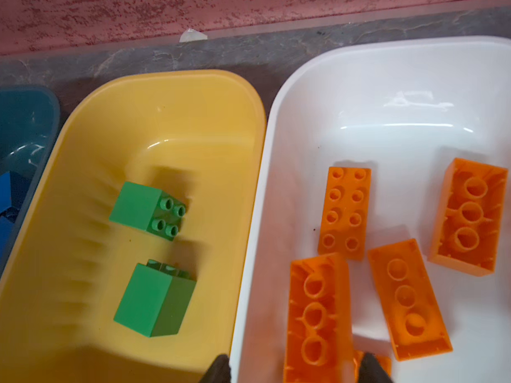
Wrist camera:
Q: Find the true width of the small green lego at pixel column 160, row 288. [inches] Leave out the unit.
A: 1.7
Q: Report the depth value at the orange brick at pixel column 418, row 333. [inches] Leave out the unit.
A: 6.5
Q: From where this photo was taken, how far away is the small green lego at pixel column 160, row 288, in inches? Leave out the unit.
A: 7.4
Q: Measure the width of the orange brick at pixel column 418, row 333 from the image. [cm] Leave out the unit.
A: 3.1
